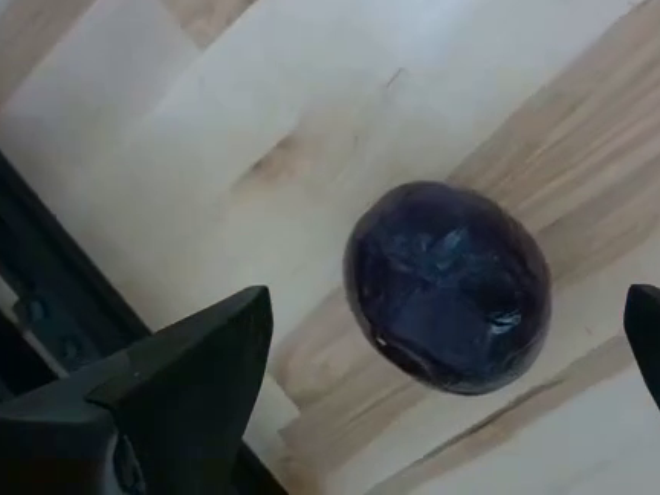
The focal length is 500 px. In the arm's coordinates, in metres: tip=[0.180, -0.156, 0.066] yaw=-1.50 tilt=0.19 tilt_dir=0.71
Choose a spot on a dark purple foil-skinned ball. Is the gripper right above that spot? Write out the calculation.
Dark purple foil-skinned ball: at (478, 294)
Where the gripper would land: (454, 259)
Error right in the picture ≈ 0.007 m
Error up in the picture ≈ -0.011 m
Picture right, in the arm's axes = (cos(yaw), sin(yaw)) = (cos(-1.50), sin(-1.50)) = (0.071, -0.997)
Picture up, in the arm's axes = (-sin(yaw), cos(yaw)) = (0.997, 0.071)
Move = error right · picture right + error up · picture up = 0.007 · (0.071, -0.997) + (-0.011) · (0.997, 0.071) = (-0.010, -0.008) m
Target = tip + move = (0.180, -0.156) + (-0.010, -0.008) = (0.170, -0.164) m
Length of the move = √((-0.010)² + (-0.008)²) = 0.013 m
Lined up (within 0.02 m)? 0.013 < 0.02, so yes
